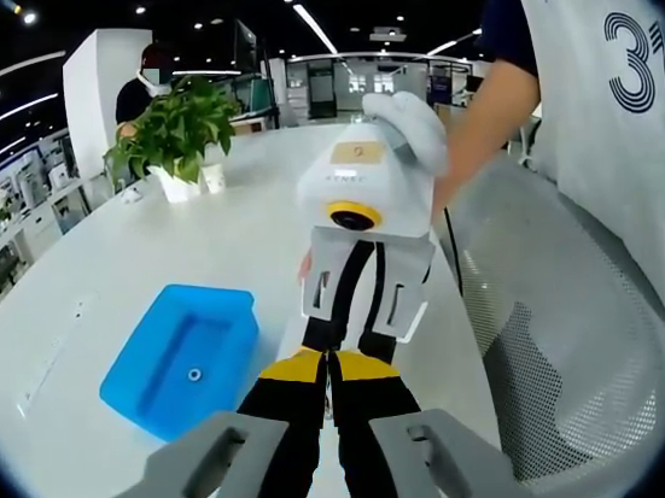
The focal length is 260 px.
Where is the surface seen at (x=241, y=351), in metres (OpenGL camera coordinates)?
(-0.086, -0.100, -0.221)

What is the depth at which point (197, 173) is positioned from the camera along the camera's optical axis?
1.759 ft

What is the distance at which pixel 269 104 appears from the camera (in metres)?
1.554

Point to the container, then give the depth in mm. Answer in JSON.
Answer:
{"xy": [134, 363], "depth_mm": 181}

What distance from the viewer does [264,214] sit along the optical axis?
50.5cm

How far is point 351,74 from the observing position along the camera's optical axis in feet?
14.953

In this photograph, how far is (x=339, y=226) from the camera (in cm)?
13.4

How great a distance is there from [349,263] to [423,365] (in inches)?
5.41

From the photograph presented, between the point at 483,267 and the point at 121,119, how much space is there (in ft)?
5.347

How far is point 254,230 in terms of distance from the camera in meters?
0.450

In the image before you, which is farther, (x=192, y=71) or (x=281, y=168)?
(x=192, y=71)

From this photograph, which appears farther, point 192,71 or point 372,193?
point 192,71

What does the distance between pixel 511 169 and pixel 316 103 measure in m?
5.671

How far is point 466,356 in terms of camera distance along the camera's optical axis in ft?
0.710

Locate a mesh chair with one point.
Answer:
(589,357)

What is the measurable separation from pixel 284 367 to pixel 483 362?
0.729ft

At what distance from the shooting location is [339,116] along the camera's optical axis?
5.074 m

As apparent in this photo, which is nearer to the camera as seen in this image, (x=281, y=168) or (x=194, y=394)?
(x=194, y=394)

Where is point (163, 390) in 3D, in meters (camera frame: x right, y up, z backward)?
(-0.172, -0.149, -0.190)
